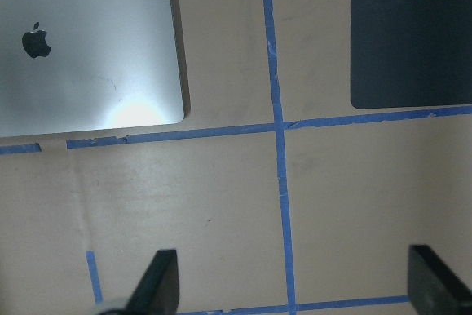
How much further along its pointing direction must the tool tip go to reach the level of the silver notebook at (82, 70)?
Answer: 27.3 cm.
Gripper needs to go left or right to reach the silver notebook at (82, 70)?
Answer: Left.
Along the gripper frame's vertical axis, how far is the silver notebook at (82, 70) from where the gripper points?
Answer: Up 8.2 cm.
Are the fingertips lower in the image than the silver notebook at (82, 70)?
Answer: Yes.
